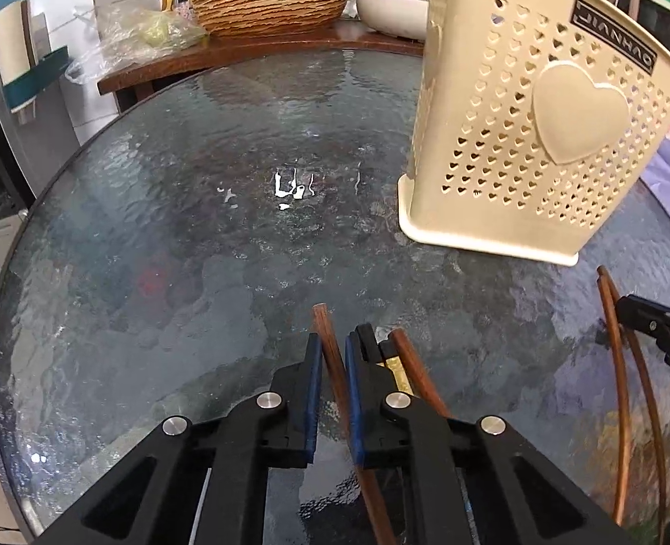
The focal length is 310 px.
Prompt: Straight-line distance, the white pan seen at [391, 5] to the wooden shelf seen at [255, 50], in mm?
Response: Approximately 302 mm.

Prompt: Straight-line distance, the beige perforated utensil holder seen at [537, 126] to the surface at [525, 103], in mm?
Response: Approximately 13 mm.

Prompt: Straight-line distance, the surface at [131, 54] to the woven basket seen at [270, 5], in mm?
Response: Approximately 336 mm.

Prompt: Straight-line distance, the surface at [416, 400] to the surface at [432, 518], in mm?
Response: Approximately 39 mm.

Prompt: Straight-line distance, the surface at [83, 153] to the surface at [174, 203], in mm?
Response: Approximately 198 mm.

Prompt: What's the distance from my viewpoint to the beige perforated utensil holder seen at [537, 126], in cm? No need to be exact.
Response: Estimated at 10 cm.

